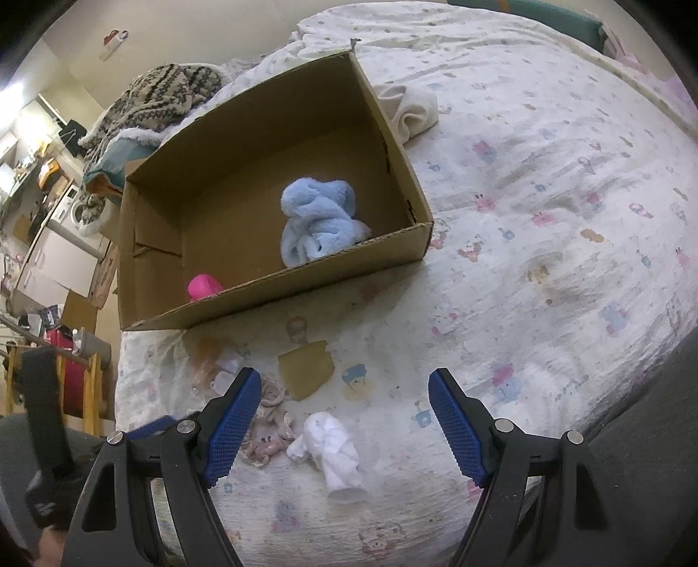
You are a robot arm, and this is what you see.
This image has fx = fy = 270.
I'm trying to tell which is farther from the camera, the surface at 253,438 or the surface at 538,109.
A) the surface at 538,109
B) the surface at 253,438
A) the surface at 538,109

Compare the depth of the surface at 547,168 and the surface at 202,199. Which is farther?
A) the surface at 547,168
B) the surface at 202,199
B) the surface at 202,199

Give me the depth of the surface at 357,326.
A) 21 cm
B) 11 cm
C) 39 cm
A) 21 cm

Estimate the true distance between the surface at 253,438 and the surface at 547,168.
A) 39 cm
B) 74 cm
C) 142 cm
A) 39 cm

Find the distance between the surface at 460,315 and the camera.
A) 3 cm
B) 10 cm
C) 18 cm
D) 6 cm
C) 18 cm

